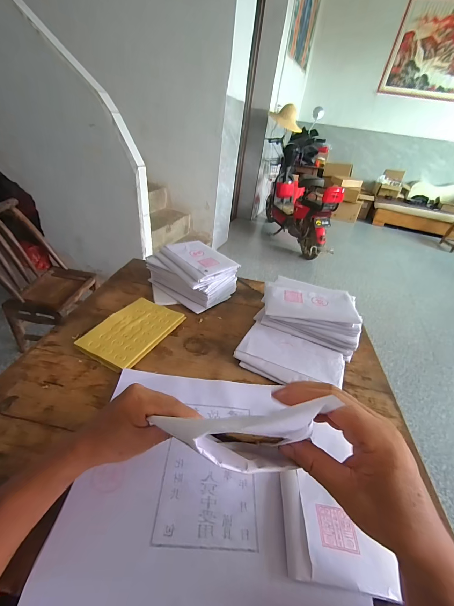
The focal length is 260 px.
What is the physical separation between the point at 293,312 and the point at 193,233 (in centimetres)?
209.5

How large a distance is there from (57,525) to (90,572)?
62 mm

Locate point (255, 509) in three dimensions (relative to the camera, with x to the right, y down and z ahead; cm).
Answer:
(3.6, 25.5, 32.0)

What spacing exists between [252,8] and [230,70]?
0.418m

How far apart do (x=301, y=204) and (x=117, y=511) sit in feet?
8.562

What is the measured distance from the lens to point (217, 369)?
0.503 m

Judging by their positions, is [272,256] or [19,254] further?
[272,256]

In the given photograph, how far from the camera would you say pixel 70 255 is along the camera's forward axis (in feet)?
5.960

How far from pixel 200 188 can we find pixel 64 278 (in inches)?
55.56

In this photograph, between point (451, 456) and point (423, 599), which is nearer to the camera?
point (423, 599)

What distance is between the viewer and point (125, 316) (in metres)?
0.581

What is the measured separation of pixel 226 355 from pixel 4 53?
1.945m

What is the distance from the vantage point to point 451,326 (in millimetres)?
1870

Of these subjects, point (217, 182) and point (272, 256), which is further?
point (272, 256)

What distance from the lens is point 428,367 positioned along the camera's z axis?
4.953 ft

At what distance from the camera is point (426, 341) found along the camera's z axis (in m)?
1.710

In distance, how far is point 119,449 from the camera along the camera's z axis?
0.281m

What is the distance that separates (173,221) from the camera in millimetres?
2166

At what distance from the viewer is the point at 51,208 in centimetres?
171.8

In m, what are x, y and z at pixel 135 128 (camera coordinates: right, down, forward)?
(-0.774, -1.482, 2.197)

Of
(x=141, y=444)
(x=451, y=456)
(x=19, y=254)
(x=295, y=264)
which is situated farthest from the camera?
(x=295, y=264)

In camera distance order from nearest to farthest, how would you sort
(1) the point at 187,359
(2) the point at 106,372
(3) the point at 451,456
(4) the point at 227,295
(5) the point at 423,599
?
(5) the point at 423,599 → (2) the point at 106,372 → (1) the point at 187,359 → (4) the point at 227,295 → (3) the point at 451,456

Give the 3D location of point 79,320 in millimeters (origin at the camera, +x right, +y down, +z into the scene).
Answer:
(-326, 38, 573)
